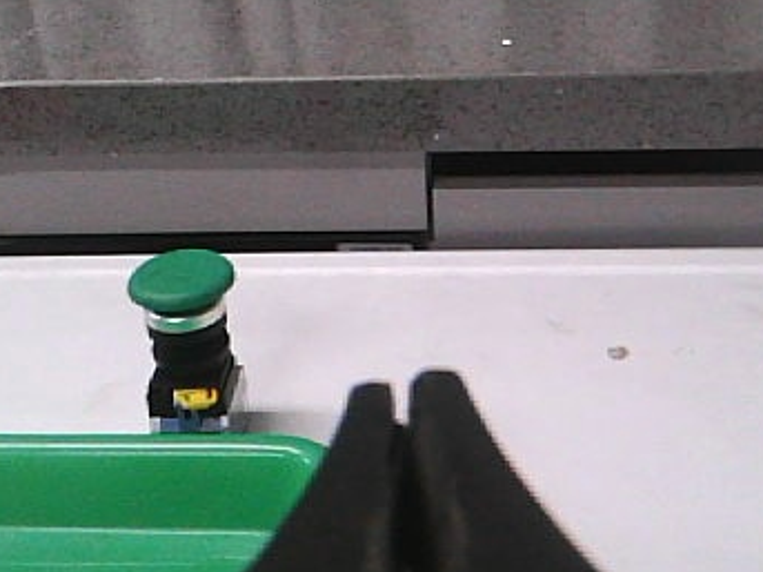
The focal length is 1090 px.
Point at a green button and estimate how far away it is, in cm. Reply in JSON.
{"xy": [183, 281], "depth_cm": 39.4}
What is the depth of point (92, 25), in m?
0.62
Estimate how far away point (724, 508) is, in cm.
38.5
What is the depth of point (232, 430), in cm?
41.1
